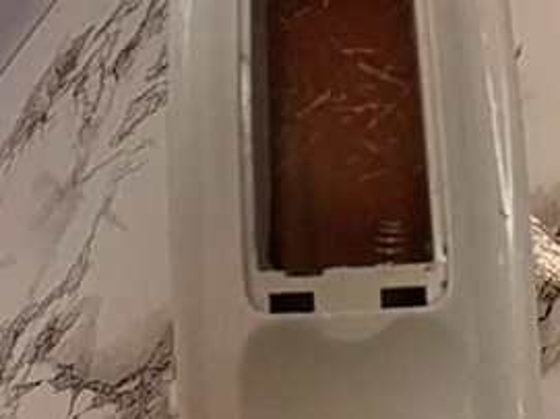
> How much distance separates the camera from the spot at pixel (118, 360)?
12.7 inches
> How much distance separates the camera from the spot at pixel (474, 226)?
3.3 inches
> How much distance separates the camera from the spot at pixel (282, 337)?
3.3 inches
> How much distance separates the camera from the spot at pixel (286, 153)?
3.6 inches
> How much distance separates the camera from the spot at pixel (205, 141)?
3.5 inches
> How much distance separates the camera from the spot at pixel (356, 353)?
3.3 inches
